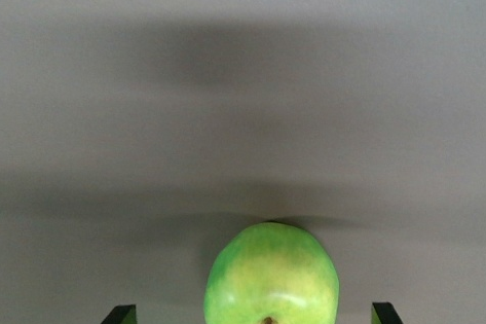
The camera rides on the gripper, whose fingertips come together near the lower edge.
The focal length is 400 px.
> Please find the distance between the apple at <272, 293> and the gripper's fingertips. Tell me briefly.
Something like 4.7 centimetres.
